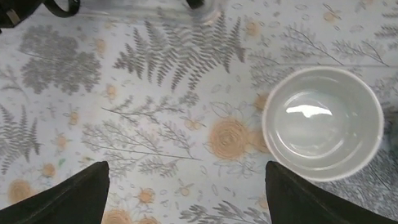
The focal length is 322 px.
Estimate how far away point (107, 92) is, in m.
0.391
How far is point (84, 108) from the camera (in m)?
0.400
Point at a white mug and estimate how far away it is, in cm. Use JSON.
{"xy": [323, 122], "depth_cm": 32.3}
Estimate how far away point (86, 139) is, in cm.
39.9
